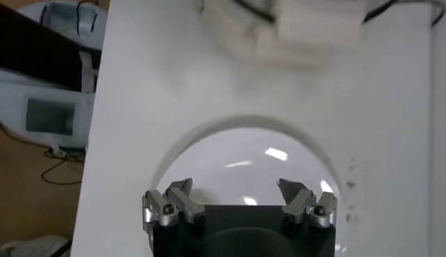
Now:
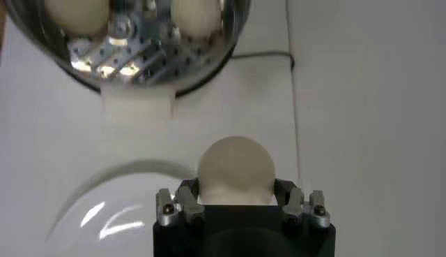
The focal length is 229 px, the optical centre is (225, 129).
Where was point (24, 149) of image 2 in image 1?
[131, 88]
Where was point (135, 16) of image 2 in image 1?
out of view
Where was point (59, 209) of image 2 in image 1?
[163, 159]
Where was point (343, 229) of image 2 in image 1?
out of view
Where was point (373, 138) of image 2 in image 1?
out of view
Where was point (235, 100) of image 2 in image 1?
[362, 59]
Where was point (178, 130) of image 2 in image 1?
[294, 87]
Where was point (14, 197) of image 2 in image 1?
[120, 139]
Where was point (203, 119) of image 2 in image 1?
[323, 78]
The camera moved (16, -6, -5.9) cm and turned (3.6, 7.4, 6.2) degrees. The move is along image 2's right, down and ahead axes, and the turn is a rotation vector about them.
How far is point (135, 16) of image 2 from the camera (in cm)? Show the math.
Same point in image 1: out of view, so can't triangulate
Depth by eye ≈ 34.4 cm
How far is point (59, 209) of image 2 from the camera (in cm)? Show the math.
Same point in image 1: (163, 159)
Lens distortion: small
Without the rotation = (163, 159) rotated by (-3.6, -7.4, -6.2) degrees = (134, 184)
Parallax in x = 134 − 59 = 75 px
Pixels from centre = 134 − 225 = -91 px
Depth = (focal length × move right − pixels from centre × move ahead) ÷ parallax = (229 × 16 − (-91) × (-5.9)) ÷ 75 = (3664 − 536.9) ÷ 75 = 3127.1 ÷ 75 = 41.7 cm
